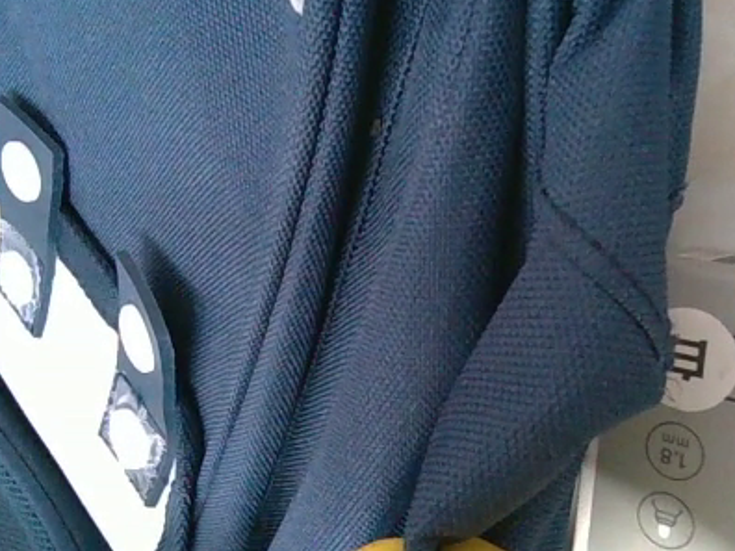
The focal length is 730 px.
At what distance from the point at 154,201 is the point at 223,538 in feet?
0.23

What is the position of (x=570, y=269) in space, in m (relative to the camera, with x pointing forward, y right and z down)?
(0.090, 0.025, -0.001)

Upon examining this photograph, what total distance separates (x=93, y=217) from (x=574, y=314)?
12.0 centimetres

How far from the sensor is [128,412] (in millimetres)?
167

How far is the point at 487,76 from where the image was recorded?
0.10m

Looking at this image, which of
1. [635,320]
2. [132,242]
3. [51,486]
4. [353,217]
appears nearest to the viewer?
[635,320]

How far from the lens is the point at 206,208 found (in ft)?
0.47

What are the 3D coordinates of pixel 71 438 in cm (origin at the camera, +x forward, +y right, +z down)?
(18.9, -7.5, 4.2)

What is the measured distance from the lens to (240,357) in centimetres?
14.0

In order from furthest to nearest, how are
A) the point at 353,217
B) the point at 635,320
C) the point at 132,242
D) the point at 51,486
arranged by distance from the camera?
the point at 51,486 > the point at 132,242 > the point at 353,217 > the point at 635,320

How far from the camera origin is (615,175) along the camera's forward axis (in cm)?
9.1

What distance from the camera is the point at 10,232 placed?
190 millimetres

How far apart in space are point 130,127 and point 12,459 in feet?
0.36

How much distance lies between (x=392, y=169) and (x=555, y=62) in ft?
0.10

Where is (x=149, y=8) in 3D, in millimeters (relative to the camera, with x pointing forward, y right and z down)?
(144, -41, -51)

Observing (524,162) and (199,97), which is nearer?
(524,162)

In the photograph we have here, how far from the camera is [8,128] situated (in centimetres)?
18.1

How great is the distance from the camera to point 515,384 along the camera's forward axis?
0.09 m

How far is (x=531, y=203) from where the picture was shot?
0.10 meters

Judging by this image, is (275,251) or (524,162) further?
(275,251)

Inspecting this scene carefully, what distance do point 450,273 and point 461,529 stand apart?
0.04 meters

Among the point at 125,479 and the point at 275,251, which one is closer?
the point at 275,251

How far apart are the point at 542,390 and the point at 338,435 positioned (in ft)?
0.14
